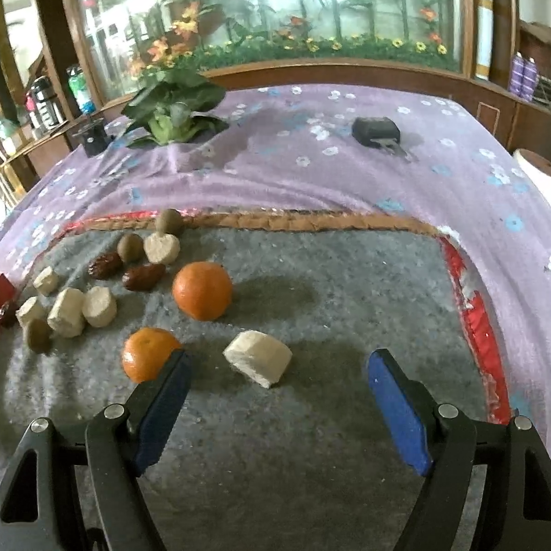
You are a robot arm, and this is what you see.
### Which way must the camera pan, left or right, for the dates to leave the frame without ever passing the middle?
right

### Suppose you list the objects from nearest to farthest relative to the camera. Is the dates listed later than the pale block @ 258,364?
yes

### Viewed from the camera, which direction does the pale block @ 258,364 move if it trades places with the dates: right or left?
left

### To make the pale block @ 258,364 as far from the camera as the dates, which way would the pale block @ 258,364 need to move, away from the camera or toward the camera?
away from the camera

